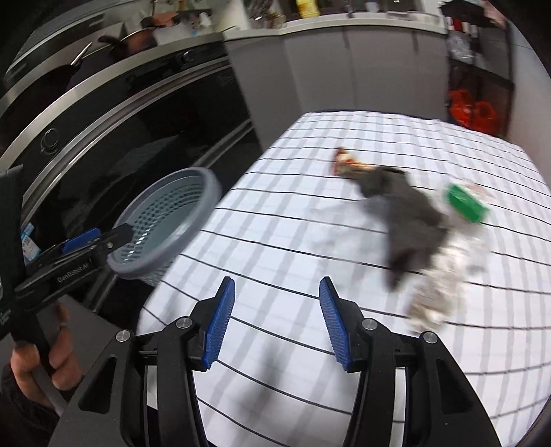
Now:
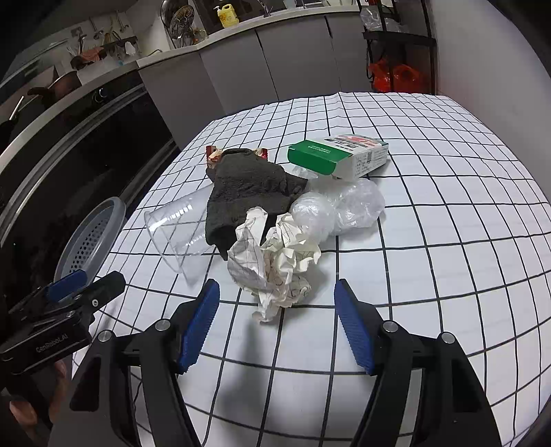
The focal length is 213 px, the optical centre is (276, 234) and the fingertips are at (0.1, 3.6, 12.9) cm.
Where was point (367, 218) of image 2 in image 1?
[481, 258]
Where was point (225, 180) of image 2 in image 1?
[397, 201]
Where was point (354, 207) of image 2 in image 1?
[477, 248]
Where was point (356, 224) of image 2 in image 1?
[476, 262]
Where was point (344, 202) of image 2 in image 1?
[474, 244]
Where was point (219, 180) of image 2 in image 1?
[393, 199]
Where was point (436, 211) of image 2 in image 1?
[516, 263]
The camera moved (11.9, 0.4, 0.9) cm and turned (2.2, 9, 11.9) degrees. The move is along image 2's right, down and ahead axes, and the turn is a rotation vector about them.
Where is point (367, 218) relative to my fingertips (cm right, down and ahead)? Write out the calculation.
Same point in image 1: (481, 258)
Lens distortion: too large to triangulate
Depth ~ 15.7 cm
Right of the camera ~ 7.2 cm
Down from the camera ~ -1.3 cm
From the fingertips = (right, down, depth) - fingertips = (7.2, -1.3, 15.7) - (0.1, 3.6, 12.9) = (7.1, -4.9, 2.8) cm
Between the fingers? no
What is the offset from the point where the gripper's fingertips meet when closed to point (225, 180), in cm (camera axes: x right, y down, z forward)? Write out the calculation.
Same point in image 1: (397, 201)
Lens distortion: too large to triangulate
Depth ~ 17.6 cm
Right of the camera ~ -4.4 cm
Down from the camera ~ -4.7 cm
From the fingertips = (right, down, depth) - fingertips = (-4.4, -4.7, 17.6) - (0.1, 3.6, 12.9) = (-4.5, -8.3, 4.7) cm
Between the fingers? no
